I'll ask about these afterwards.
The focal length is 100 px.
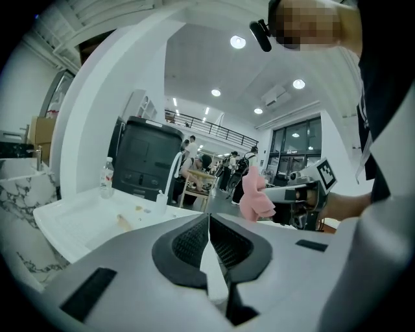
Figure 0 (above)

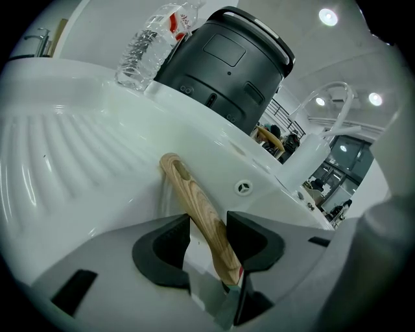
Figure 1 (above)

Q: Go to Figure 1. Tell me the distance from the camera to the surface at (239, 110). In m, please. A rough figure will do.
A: The surface at (239, 110) sits about 0.4 m away.
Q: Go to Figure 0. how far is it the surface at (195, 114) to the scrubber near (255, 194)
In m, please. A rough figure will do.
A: Roughly 7.4 m.
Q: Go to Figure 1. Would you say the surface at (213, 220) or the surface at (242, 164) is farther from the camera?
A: the surface at (242, 164)
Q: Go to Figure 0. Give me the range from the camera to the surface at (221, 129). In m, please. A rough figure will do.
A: Estimated at 7.3 m.
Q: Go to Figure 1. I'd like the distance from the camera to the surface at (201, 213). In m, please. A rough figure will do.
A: About 0.1 m.
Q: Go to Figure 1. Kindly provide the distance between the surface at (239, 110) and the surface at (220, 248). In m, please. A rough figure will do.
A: The distance is about 0.5 m.
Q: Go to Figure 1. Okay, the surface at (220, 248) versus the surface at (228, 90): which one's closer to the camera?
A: That would be the surface at (220, 248).
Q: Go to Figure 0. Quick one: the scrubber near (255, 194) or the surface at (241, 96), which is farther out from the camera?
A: The surface at (241, 96) is the farther one.
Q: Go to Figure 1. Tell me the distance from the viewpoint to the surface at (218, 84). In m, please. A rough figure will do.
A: It's about 0.4 m away.
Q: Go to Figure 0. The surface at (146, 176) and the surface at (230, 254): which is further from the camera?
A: The surface at (146, 176) is farther.
